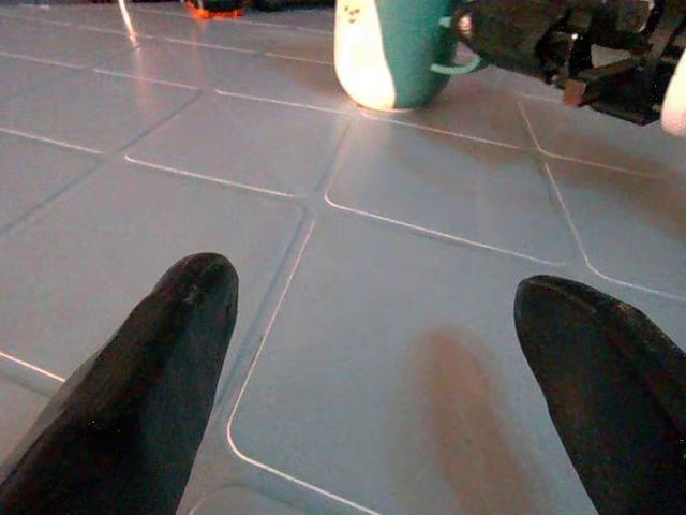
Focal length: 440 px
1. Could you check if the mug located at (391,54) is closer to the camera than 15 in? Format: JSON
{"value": true}
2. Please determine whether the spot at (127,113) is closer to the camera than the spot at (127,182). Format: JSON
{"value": false}
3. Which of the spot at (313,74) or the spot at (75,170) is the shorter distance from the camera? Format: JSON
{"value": "spot at (75,170)"}
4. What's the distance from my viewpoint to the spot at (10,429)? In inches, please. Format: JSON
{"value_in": 3.8}
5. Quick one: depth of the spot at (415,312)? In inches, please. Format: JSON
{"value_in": 5.3}
